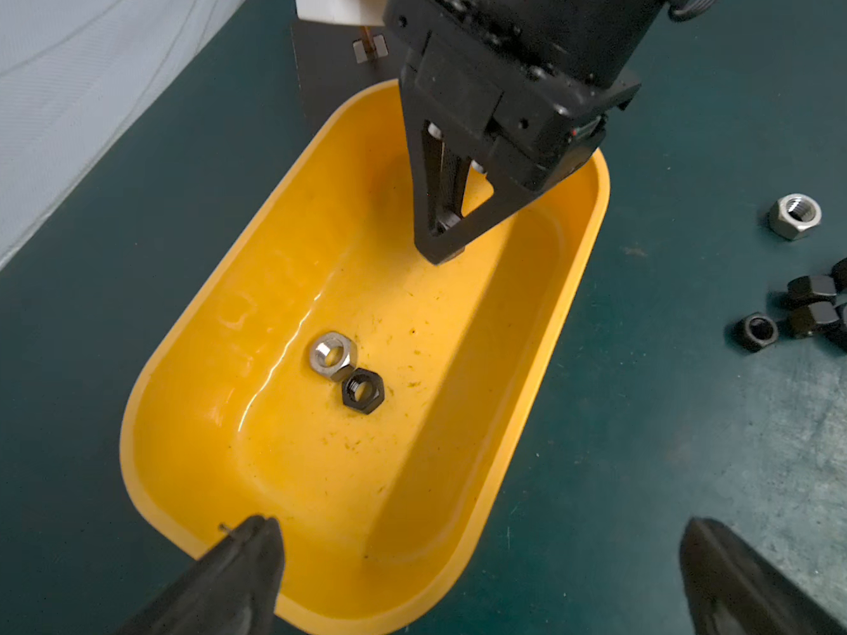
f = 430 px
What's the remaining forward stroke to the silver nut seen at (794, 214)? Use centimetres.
20.0 cm

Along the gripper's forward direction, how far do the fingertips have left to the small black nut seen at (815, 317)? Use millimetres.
133 mm

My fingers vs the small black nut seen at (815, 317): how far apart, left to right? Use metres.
right: 0.175 m

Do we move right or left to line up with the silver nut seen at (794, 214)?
right

